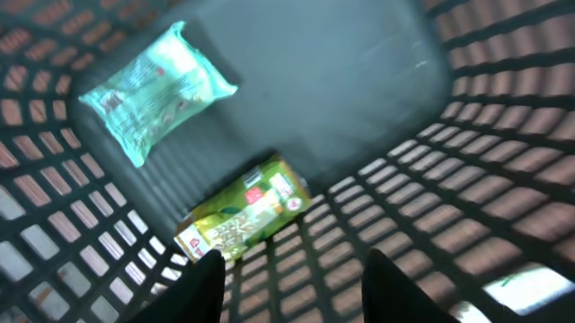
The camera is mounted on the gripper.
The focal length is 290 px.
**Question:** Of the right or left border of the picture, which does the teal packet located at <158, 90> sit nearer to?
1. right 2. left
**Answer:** 2

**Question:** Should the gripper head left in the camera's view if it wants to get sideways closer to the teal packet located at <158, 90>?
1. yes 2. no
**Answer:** 1

